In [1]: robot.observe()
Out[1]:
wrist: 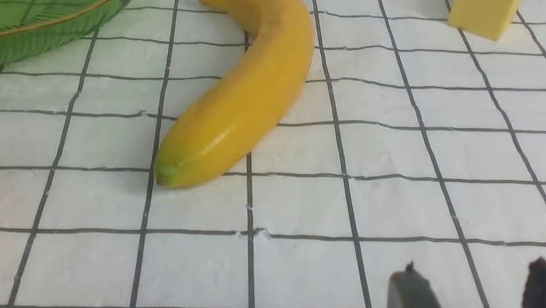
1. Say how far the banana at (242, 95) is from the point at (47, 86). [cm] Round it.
approx. 12 centimetres
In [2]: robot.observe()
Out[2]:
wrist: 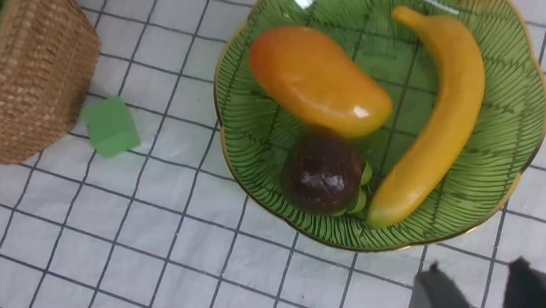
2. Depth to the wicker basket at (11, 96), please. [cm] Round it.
approx. 46 centimetres
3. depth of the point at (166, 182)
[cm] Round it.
approx. 53 centimetres
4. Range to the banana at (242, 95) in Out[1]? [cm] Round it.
approx. 31 centimetres
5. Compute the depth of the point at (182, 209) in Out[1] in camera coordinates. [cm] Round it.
approx. 29 centimetres
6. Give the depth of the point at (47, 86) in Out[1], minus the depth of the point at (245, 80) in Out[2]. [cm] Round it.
-18 centimetres
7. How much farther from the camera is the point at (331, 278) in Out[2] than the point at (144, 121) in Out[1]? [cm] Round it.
15 centimetres
